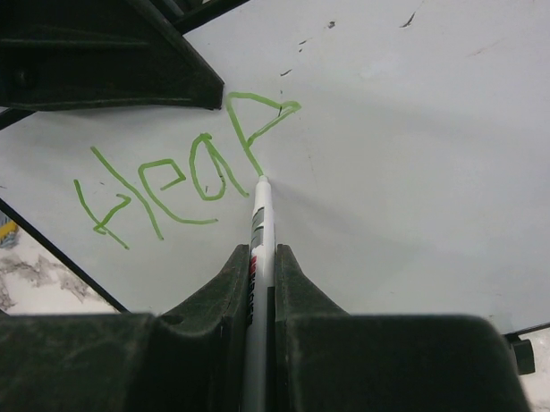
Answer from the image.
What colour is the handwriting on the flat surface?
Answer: The handwriting is green.
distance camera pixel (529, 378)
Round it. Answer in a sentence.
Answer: The camera is 28cm from pixel (529, 378).
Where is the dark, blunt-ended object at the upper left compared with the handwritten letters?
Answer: It is just above the handwritten letters.
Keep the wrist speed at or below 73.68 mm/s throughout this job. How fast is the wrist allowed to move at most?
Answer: The wrist may move at up to 73.68 mm/s.
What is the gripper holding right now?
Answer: A white marker pen
